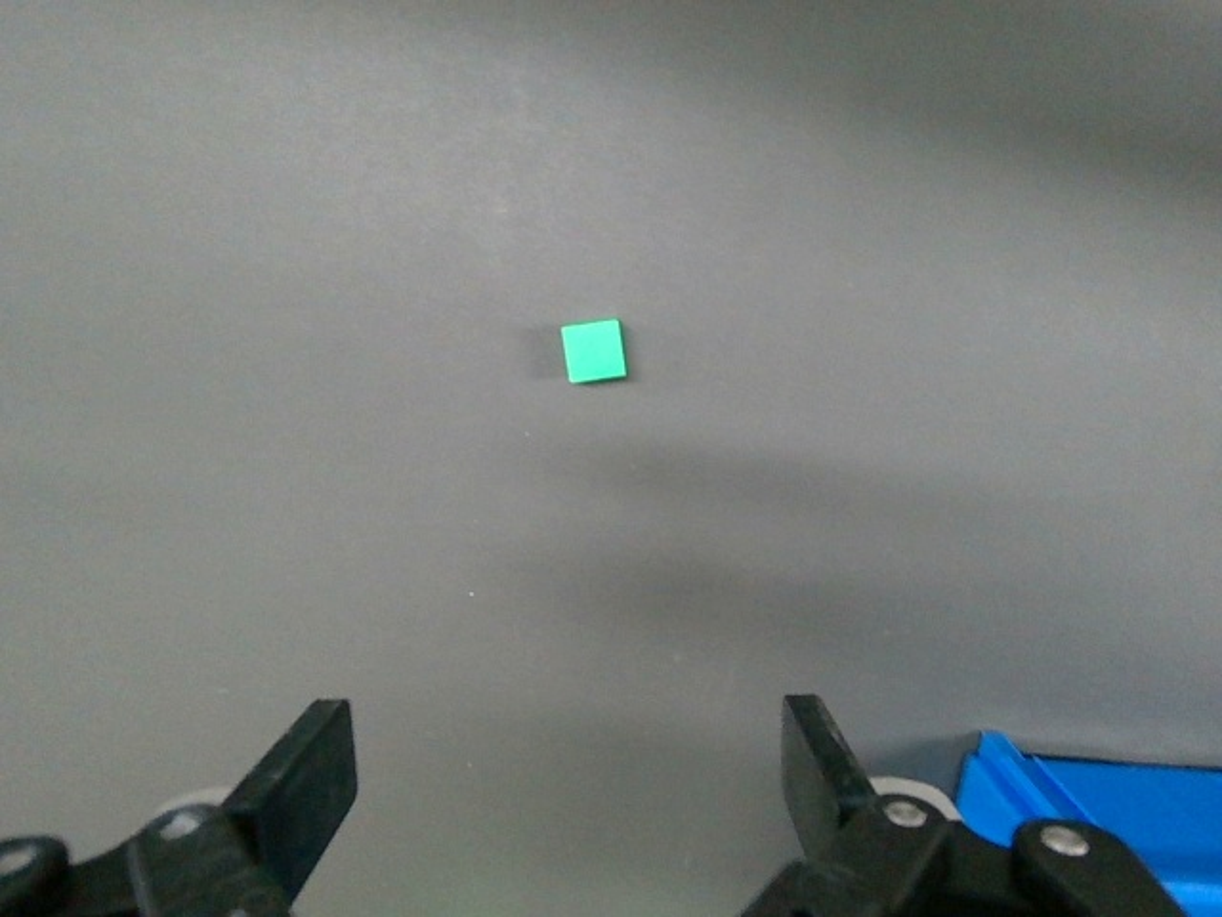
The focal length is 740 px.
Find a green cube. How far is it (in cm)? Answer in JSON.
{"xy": [592, 342], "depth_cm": 47.8}
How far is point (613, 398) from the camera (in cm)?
50.4
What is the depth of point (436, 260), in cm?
48.1
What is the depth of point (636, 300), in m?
0.489
